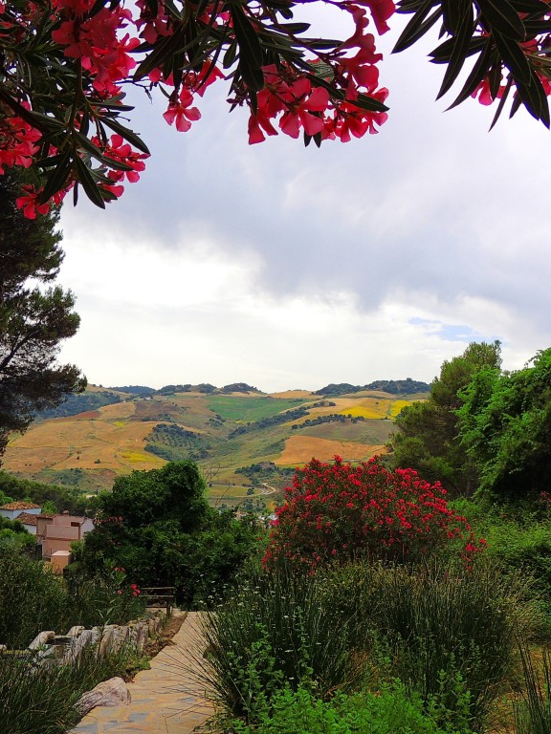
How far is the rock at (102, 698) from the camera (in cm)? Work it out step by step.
Endpoints: (74, 707), (130, 694)
Physical size: about 38.6 cm
Size in pixels = sqrt((130 - 74)^2 + (707 - 694)^2) = 57 px
Focal length: about 570 px
Distance = focal length * physical size / size in pixels = 570 * 38.6 / 57 = 386.0 cm
